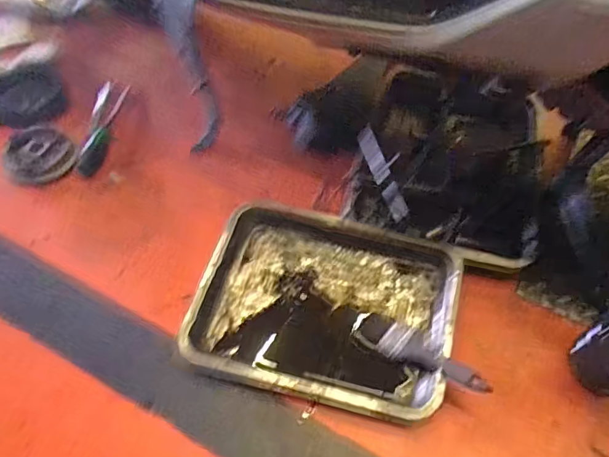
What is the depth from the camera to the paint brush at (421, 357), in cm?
60.2
